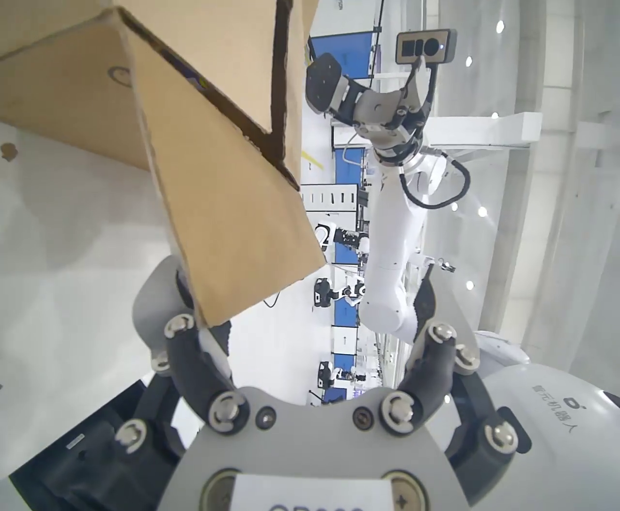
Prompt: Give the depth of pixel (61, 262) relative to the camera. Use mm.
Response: It's roughly 188 mm from the lens.

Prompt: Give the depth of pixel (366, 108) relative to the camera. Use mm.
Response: It's roughly 268 mm from the lens.

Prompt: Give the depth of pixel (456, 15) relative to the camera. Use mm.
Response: It's roughly 5306 mm from the lens.

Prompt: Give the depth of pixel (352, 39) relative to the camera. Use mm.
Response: It's roughly 3299 mm from the lens.

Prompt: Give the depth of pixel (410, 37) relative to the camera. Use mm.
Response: It's roughly 263 mm from the lens.

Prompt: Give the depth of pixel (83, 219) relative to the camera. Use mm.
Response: It's roughly 205 mm from the lens.

